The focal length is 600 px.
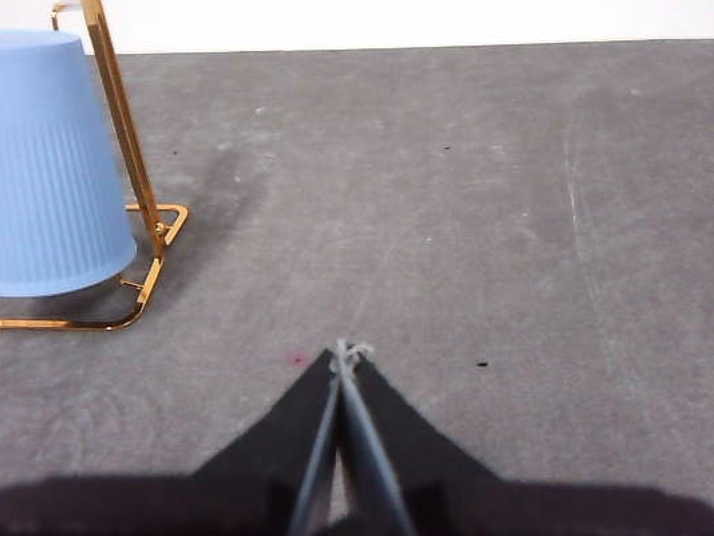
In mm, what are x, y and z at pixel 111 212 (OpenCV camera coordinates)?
(-117, -27, 287)

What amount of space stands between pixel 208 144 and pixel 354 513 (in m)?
0.44

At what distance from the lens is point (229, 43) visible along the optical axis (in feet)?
2.35

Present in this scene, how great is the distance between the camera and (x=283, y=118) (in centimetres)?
54.3

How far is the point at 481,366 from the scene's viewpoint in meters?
0.29

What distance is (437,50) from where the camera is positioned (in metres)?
0.70

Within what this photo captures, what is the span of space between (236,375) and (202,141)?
0.920 ft

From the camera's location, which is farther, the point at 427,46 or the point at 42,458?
the point at 427,46

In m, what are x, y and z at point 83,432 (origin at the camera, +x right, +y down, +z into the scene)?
(-0.118, 0.071, 0.262)

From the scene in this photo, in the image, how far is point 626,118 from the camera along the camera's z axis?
521mm

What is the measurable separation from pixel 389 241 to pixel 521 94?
0.927ft

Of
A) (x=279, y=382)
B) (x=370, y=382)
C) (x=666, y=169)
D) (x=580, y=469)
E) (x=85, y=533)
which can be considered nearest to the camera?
(x=85, y=533)

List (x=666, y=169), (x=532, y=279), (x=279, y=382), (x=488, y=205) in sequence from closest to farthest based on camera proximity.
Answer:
(x=279, y=382), (x=532, y=279), (x=488, y=205), (x=666, y=169)

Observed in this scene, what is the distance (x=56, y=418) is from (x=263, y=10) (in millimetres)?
561

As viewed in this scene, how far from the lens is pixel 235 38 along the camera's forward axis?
2.335ft

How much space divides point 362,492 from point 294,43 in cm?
69.1

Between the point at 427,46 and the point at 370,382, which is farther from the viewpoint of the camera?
the point at 427,46

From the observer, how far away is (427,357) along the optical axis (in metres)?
0.29

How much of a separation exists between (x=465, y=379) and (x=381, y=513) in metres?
0.20

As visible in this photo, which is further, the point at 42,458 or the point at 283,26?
the point at 283,26

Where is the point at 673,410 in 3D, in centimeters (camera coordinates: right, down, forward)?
(13.6, 6.1, 26.6)

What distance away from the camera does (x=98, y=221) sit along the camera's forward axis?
0.912ft

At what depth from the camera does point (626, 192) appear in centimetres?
41.9
